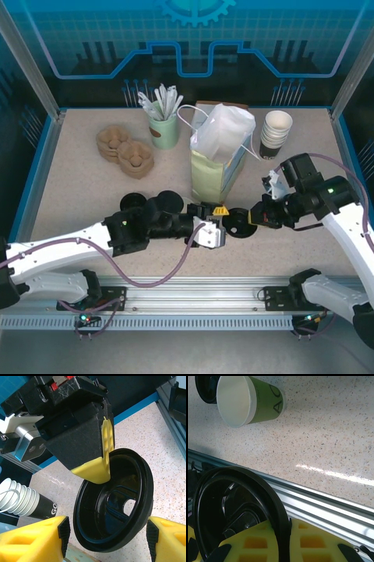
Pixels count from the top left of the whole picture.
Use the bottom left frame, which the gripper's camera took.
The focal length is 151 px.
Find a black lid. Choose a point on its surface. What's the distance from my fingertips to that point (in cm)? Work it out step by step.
Where the fingertips would meet: pixel (106, 524), depth: about 9.3 cm
Black lid: pixel (114, 500), depth: about 15.3 cm
Forward = object depth - fingertip depth = 15.3 - 9.3 = 6.0 cm
Right of the fingertips: about 0.9 cm
Down from the fingertips: about -0.2 cm
Distance = sqrt(forward^2 + right^2 + down^2) = sqrt(6.0^2 + 0.9^2 + (-0.2)^2) = 6.1 cm
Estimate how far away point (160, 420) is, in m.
0.462
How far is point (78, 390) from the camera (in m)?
0.100
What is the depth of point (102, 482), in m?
0.158
